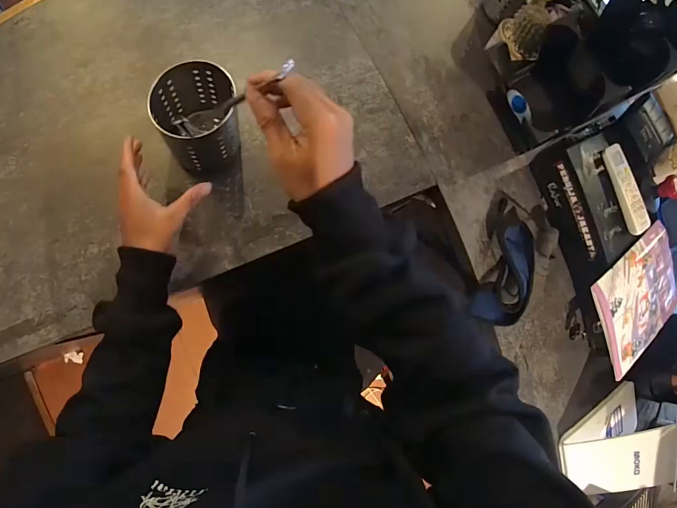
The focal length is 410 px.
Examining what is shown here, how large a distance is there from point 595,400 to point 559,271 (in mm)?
248

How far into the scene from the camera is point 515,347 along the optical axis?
0.553 meters

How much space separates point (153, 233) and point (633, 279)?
0.629 m

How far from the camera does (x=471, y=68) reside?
0.580 m

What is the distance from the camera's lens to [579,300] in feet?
1.878

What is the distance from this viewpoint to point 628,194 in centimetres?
47.6

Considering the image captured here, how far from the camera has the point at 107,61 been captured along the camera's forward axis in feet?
1.557

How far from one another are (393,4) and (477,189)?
33.1cm

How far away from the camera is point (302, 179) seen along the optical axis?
29.4 centimetres

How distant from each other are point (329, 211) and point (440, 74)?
384mm

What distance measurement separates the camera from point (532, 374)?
1.829ft

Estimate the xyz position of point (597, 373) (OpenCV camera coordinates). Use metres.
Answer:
(0.457, 0.204, 0.573)

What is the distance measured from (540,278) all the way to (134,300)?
520mm

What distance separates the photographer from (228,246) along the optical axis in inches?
19.12

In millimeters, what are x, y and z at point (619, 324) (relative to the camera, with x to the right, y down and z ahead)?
(405, 101, 468)

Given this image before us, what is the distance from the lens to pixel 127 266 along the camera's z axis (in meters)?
0.364

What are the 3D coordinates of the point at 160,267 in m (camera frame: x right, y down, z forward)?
(-0.179, 0.014, 0.381)
